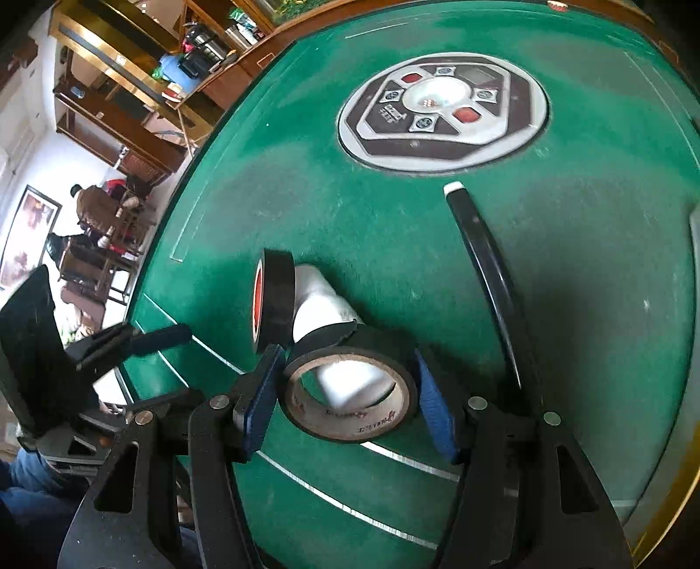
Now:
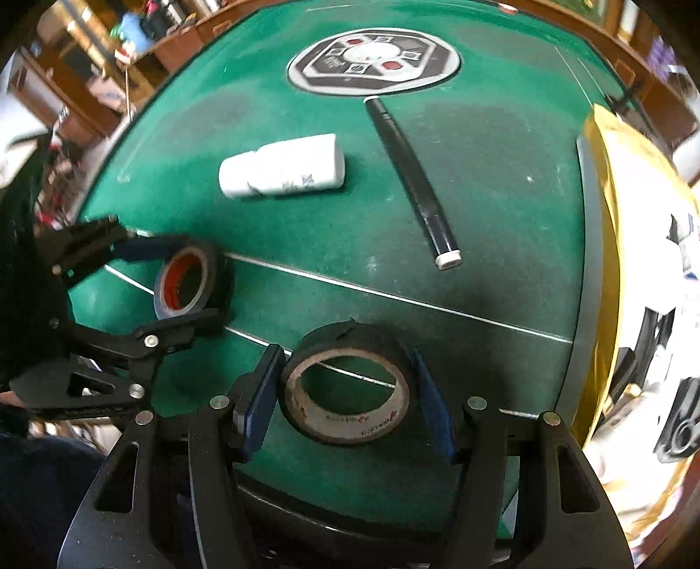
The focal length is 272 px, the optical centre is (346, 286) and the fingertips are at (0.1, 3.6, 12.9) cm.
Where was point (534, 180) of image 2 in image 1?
[651, 306]
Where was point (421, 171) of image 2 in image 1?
[521, 310]
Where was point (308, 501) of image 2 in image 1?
out of view
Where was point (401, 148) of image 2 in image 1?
[499, 281]
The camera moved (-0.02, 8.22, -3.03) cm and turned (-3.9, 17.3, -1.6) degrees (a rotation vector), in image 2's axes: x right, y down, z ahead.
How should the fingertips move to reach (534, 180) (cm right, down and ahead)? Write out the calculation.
Match in image 1: (651, 306)
Lens distortion: too large to triangulate
Estimated depth: about 14.4 cm
Right of the camera: about 13.0 cm
Down from the camera: about -7.4 cm
Offset = (right, down, depth) - fingertips = (13.0, -7.4, 14.4) - (0.1, 3.6, 12.9) = (12.9, -11.0, 1.5) cm
Would closing now pinch that exact spot? no
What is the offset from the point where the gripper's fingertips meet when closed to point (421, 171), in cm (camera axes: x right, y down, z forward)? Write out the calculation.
Match in image 1: (521, 310)
Lens distortion: too large to triangulate
Estimated depth: about 15.3 cm
Right of the camera: about 4.6 cm
Down from the camera: about -7.2 cm
Offset = (right, down, depth) - fingertips = (4.6, -7.2, 15.3) - (0.1, 3.6, 12.9) = (4.5, -10.8, 2.4) cm
Would closing now pinch that exact spot? no
